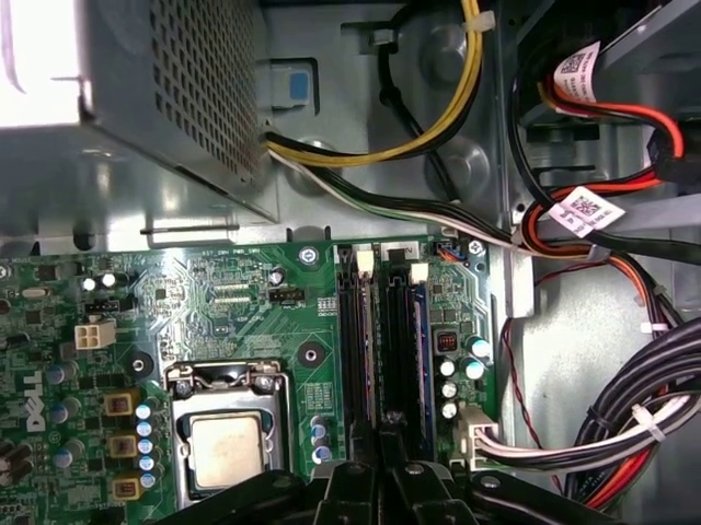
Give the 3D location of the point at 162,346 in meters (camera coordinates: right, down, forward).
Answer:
(-0.081, 0.034, 0.188)

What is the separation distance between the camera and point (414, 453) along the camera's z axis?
0.173 meters

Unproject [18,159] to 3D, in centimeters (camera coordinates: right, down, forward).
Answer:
(-4.6, -1.5, 6.0)

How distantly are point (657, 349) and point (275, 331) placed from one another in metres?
0.142

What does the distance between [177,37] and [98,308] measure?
0.138 m

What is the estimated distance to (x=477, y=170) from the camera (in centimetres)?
19.9

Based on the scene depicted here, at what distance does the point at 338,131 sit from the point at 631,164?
0.441 ft

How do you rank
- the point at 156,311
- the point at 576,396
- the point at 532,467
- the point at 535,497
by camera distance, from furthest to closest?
the point at 576,396
the point at 156,311
the point at 532,467
the point at 535,497

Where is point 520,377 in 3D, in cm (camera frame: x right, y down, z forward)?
(8.2, 5.2, 20.6)

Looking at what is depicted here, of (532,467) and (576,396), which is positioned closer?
(532,467)

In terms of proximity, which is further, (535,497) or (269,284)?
(269,284)

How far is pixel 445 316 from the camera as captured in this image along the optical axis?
0.190 metres

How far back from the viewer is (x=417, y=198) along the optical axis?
0.199 m

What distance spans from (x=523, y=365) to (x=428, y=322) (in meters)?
0.067

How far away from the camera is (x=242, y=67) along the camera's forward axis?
134 millimetres

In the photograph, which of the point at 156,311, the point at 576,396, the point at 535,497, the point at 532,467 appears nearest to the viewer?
the point at 535,497

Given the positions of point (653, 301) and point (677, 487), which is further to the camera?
point (677, 487)

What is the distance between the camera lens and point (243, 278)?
188mm

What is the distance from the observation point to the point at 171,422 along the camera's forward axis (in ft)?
0.600

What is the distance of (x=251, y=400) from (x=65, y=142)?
0.149 meters

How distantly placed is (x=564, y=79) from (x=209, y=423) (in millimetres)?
185

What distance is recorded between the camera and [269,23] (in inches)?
7.71

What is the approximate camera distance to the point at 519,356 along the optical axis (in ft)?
0.676
